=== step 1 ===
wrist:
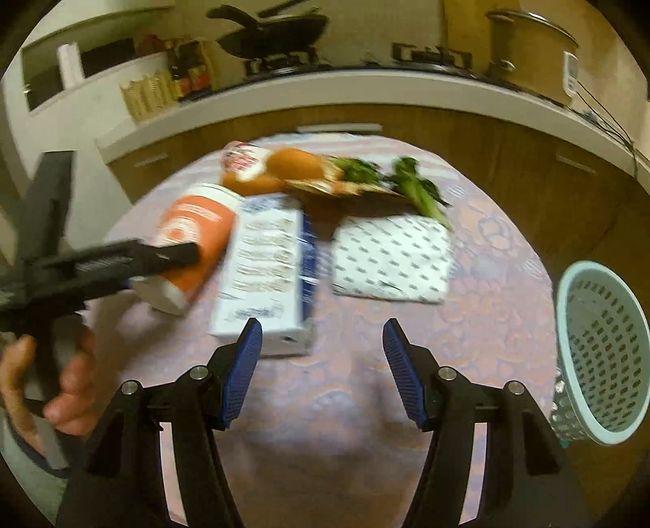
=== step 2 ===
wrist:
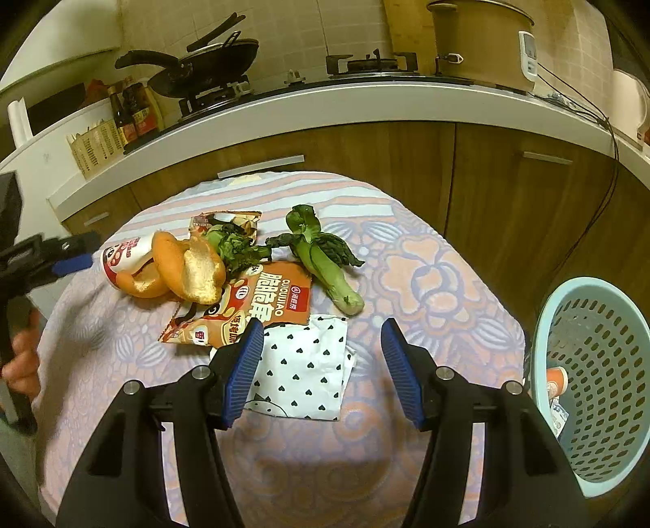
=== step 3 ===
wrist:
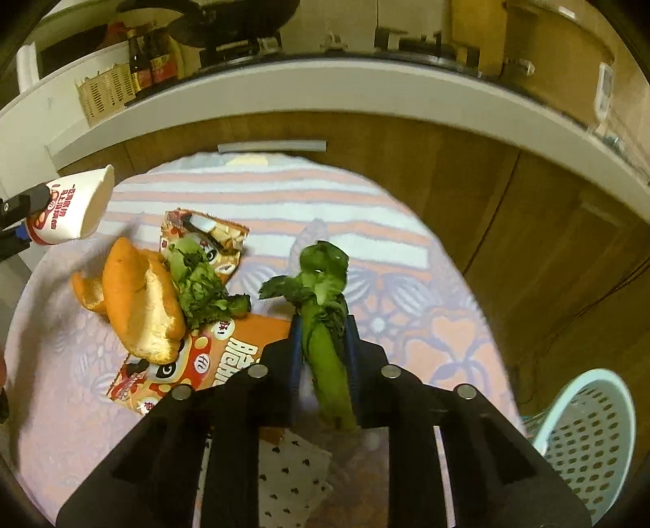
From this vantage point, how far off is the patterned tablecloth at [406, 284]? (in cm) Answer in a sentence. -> I'd say 15.3 centimetres.
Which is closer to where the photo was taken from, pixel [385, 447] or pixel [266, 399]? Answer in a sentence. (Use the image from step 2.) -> Pixel [385, 447] is closer.
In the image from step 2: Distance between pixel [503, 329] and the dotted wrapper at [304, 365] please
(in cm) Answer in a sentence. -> I'd say 13.3 centimetres.
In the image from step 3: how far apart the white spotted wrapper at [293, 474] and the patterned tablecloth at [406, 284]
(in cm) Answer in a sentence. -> I get 12.5 centimetres.
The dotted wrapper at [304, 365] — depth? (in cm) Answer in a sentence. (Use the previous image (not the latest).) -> I'd say 12.3 centimetres.
